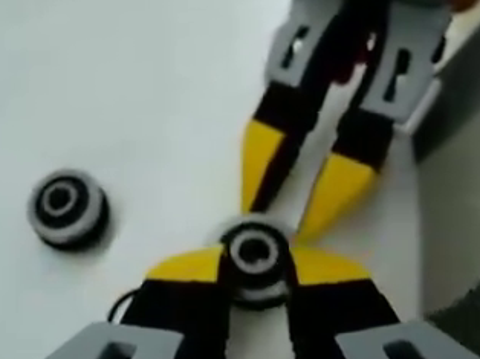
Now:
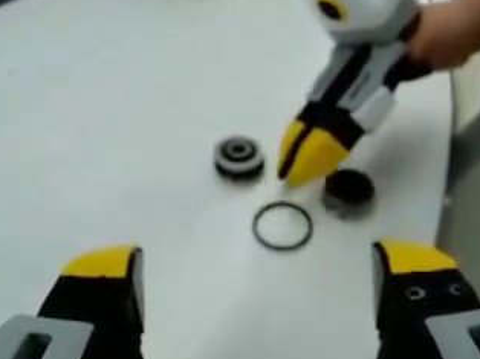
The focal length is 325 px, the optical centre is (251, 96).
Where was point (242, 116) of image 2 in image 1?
[83, 122]
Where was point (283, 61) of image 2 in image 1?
[150, 22]
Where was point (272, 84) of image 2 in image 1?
[131, 60]
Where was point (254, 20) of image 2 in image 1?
out of view
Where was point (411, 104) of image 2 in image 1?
hidden
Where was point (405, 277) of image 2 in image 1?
on the gripper
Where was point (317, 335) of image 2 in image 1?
out of view
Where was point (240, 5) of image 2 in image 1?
out of view
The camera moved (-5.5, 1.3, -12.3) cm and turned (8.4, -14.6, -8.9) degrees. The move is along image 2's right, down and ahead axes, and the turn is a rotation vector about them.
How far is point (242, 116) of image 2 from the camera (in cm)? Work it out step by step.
Match in image 1: (83, 122)
Lens distortion: too large to triangulate
Depth ≈ 34.0 cm
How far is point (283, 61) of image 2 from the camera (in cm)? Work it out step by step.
Match in image 1: (150, 22)
Lens distortion: too large to triangulate
Depth ≈ 44.7 cm
